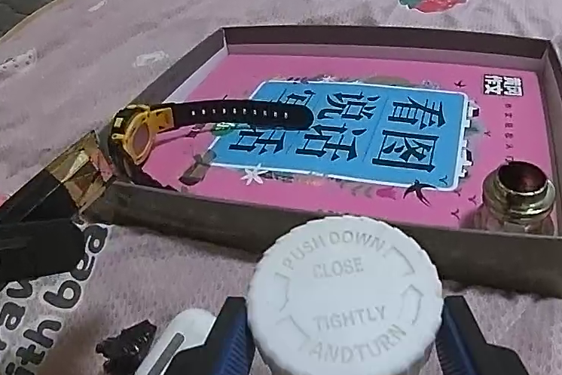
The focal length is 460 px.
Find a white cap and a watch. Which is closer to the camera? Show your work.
White cap: at (345, 299), depth: about 10.9 cm
Watch: at (135, 126), depth: about 28.2 cm
Depths: 10.9 < 28.2
Answer: white cap
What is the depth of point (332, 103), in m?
0.338
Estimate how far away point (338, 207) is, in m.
0.255
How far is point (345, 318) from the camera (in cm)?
10.5
